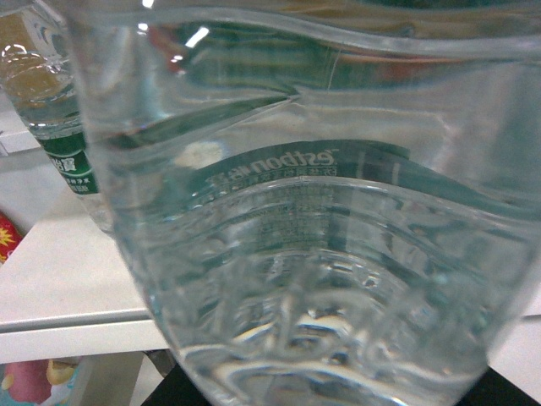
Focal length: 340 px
### Which sits in front relative to the camera, the spot at <34, 98> or the spot at <77, 379>?
[a] the spot at <34, 98> [b] the spot at <77, 379>
a

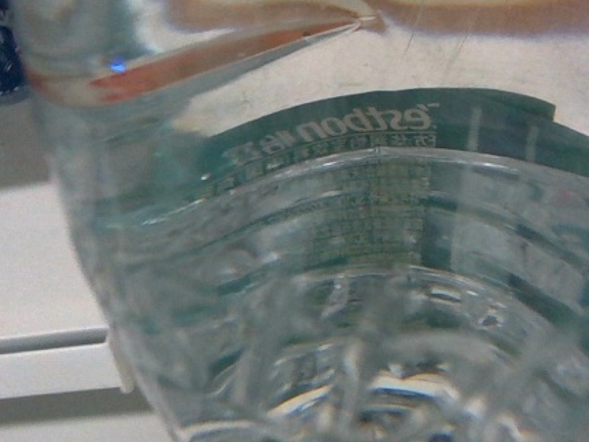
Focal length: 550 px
### Which sits in front relative to the camera, the spot at <25, 210> or the spot at <69, 305>?
[a] the spot at <69, 305> [b] the spot at <25, 210>
a

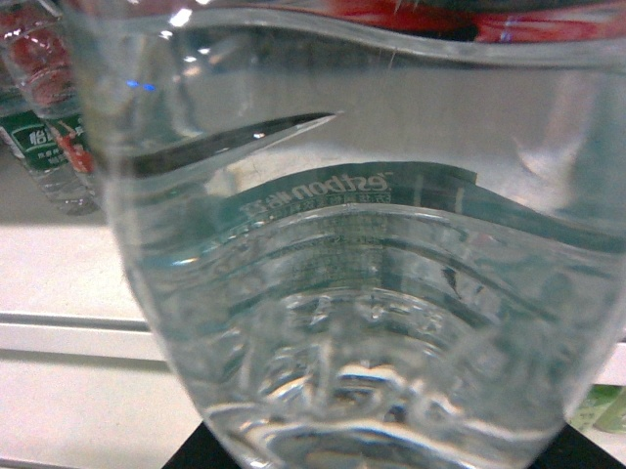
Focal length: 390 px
### Which sits in front relative to the camera, the spot at <39, 443> or the spot at <39, 27>?
[a] the spot at <39, 443> [b] the spot at <39, 27>
b

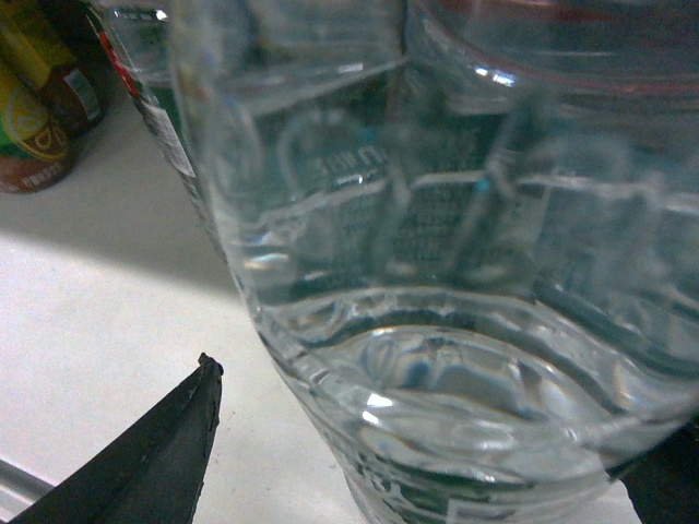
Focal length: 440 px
### Which sits in front relative to the camera, the spot at <204, 328> or the spot at <147, 257>?
[a] the spot at <147, 257> [b] the spot at <204, 328>
b

